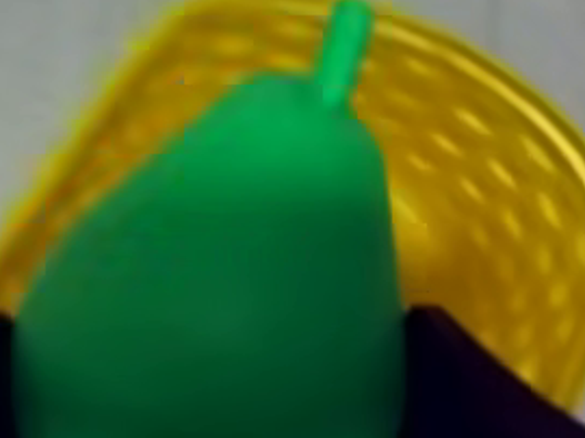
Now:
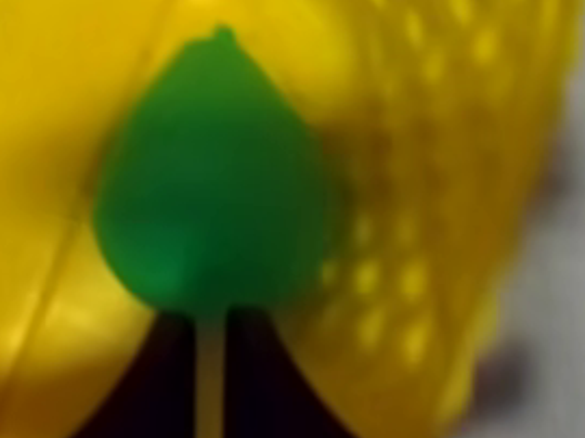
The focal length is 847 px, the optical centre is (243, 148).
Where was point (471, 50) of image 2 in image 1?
[547, 295]
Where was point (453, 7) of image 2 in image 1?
[538, 261]
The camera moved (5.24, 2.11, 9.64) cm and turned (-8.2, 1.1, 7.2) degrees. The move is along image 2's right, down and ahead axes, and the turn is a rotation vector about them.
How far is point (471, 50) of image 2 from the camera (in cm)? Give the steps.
Same point in image 1: (547, 295)
Lens distortion: too large to triangulate
Depth ~ 19.9 cm
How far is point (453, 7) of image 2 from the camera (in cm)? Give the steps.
Same point in image 1: (538, 261)
Lens distortion: too large to triangulate
Depth ~ 20.7 cm
